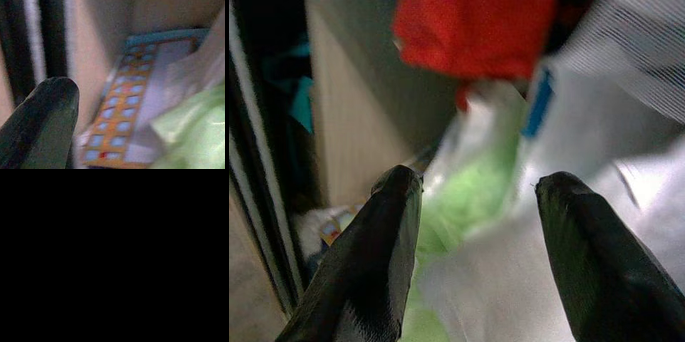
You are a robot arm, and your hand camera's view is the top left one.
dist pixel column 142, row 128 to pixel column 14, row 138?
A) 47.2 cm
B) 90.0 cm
A
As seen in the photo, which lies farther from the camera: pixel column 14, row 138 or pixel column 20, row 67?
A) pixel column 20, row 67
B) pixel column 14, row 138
A
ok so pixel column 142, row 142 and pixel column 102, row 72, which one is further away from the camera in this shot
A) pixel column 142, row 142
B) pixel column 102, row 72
B
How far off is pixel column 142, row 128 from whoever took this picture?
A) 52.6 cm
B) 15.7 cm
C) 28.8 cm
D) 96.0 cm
A
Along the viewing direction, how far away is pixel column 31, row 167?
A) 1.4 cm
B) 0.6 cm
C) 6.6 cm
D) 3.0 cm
C
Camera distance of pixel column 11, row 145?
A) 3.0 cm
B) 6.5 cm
B
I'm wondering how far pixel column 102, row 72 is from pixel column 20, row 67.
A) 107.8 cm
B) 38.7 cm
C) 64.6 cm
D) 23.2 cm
B
